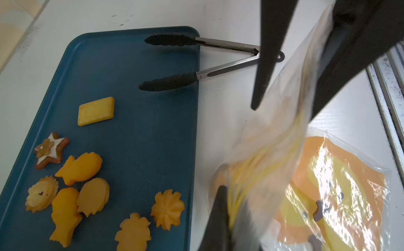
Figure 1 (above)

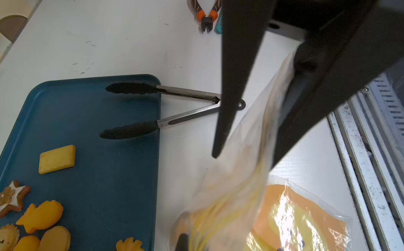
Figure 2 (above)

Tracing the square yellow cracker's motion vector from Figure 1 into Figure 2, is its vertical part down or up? down
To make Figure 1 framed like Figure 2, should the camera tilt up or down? up
